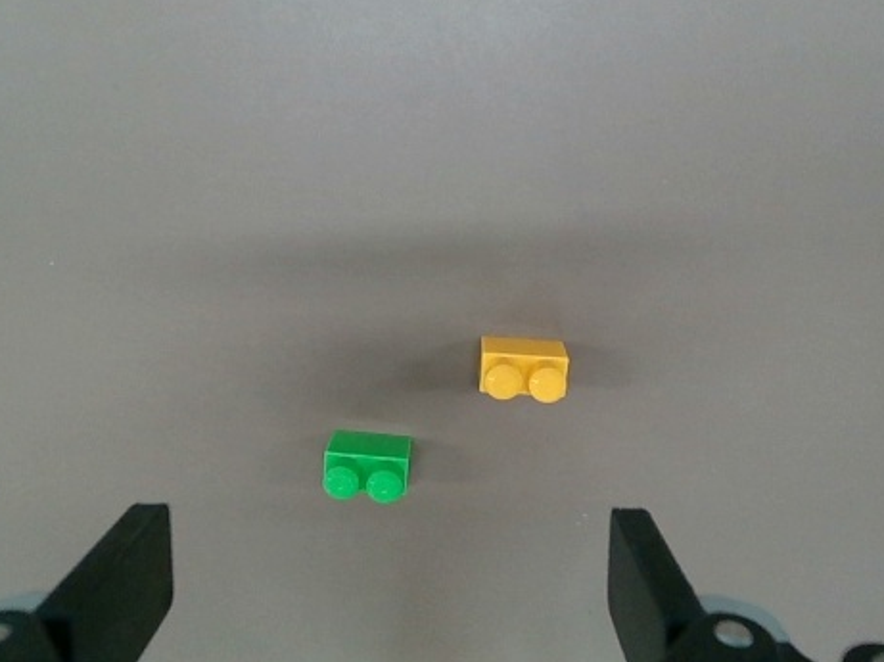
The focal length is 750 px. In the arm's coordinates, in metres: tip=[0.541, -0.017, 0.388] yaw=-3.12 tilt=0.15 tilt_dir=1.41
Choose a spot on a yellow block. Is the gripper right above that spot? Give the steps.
Yellow block: at (518, 367)
Spot straight below the gripper: (441, 202)
Gap right in the image ≈ 0.054 m
Gap up in the image ≈ -0.112 m
Image right, in the arm's axes = (cos(yaw), sin(yaw)) = (cos(-3.12), sin(-3.12)) = (-1.000, -0.022)
Image up, in the arm's axes = (-sin(yaw), cos(yaw)) = (0.022, -1.000)
Move = gap right * image right + gap up * image up = 0.054 * (-1.000, -0.022) + (-0.112) * (0.022, -1.000) = (-0.056, 0.111) m
Target = tip + move = (0.541, -0.017) + (-0.056, 0.111) = (0.485, 0.094) m
Length of the move = sqrt((-0.056)^2 + 0.111^2) = 0.124 m
Lined up (within 0.02 m)? 0.124 >= 0.02, so no
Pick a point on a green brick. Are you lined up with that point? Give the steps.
Green brick: at (365, 463)
Spot straight below the gripper: (441, 202)
Gap right in the image ≈ -0.059 m
Gap up in the image ≈ -0.188 m
Image right, in the arm's axes = (cos(yaw), sin(yaw)) = (cos(-3.12), sin(-3.12)) = (-1.000, -0.022)
Image up, in the arm's axes = (-sin(yaw), cos(yaw)) = (0.022, -1.000)
Move = gap right * image right + gap up * image up = -0.059 * (-1.000, -0.022) + (-0.188) * (0.022, -1.000) = (0.055, 0.189) m
Target = tip + move = (0.541, -0.017) + (0.055, 0.189) = (0.596, 0.172) m
Length of the move = sqrt(0.055^2 + 0.189^2) = 0.197 m
Lined up (within 0.02 m)? 0.197 >= 0.02, so no
